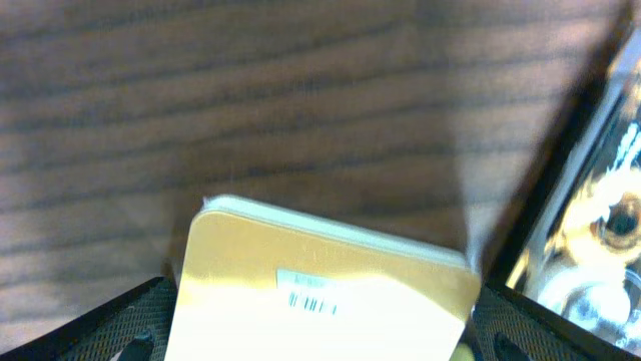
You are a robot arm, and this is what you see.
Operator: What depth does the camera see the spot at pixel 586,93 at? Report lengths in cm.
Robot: The depth is 8.8 centimeters.
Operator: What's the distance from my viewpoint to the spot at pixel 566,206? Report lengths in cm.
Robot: 8.9 centimeters or so.
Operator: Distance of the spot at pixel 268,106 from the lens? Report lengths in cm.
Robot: Close to 8.2 centimeters.
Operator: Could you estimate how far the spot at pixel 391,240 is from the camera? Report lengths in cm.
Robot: Looks like 9.3 centimeters.
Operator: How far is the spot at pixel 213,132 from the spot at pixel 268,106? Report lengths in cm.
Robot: approx 1.6 centimeters
